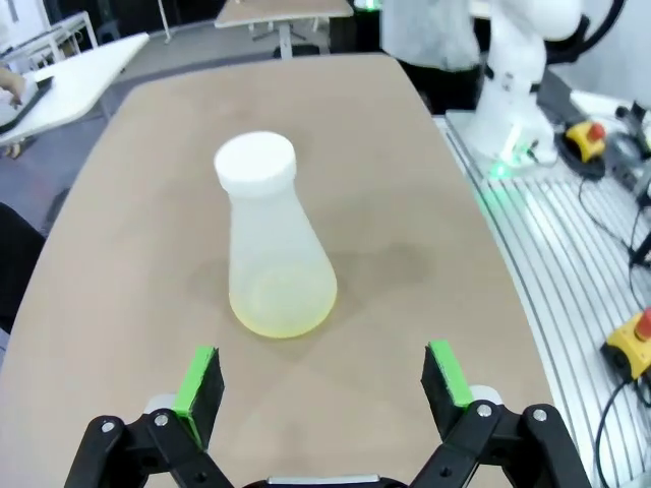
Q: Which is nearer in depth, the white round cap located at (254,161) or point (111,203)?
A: The white round cap located at (254,161).
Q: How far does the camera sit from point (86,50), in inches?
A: 121.8in.
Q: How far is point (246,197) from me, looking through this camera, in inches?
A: 8.7in.
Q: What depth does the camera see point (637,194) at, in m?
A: 0.629m.
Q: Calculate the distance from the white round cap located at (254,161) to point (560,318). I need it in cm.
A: 50.8cm.
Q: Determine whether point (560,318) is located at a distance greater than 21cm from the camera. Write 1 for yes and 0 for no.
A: 1
